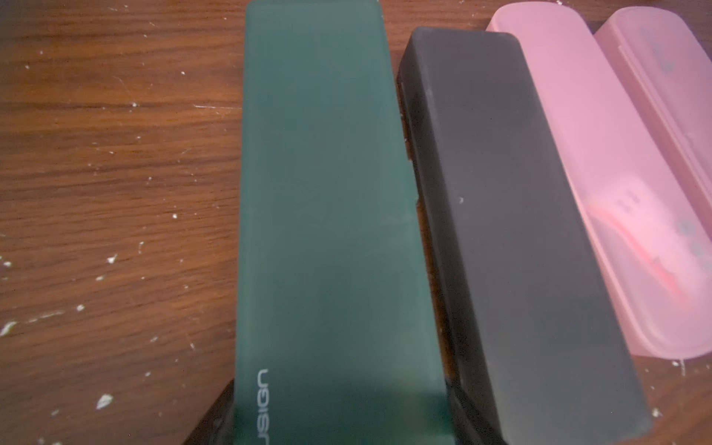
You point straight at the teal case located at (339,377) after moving 0.6 centimetres left and 1.3 centimetres up.
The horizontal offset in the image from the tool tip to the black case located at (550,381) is 7.7 centimetres right.
